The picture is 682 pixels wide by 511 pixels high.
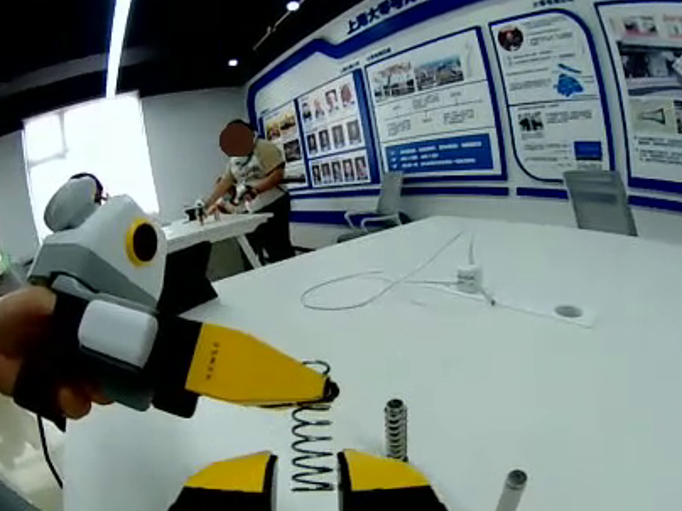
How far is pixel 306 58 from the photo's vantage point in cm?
334.4

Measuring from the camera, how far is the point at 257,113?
4.503 m

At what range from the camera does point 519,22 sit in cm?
165.3

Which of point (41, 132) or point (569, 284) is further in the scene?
point (41, 132)

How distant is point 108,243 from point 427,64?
2.692 metres

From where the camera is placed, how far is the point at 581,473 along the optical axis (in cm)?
17.4

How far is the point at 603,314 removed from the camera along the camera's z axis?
38.8 cm

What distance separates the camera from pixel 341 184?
11.643ft

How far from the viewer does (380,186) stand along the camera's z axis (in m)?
3.120

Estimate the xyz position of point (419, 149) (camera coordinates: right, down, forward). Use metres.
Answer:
(0.621, -0.836, 2.659)

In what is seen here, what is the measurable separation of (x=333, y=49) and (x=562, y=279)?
3223 mm

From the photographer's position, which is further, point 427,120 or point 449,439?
point 427,120

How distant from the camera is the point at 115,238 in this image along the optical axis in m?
0.162

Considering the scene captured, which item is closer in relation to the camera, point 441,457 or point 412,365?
point 441,457

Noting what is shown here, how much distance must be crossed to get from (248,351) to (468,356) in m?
0.309

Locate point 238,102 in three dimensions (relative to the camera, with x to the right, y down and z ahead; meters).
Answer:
(-1.402, -2.222, 4.592)

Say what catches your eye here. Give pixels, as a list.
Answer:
- person (245, 174)

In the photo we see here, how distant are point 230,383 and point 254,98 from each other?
16.403ft
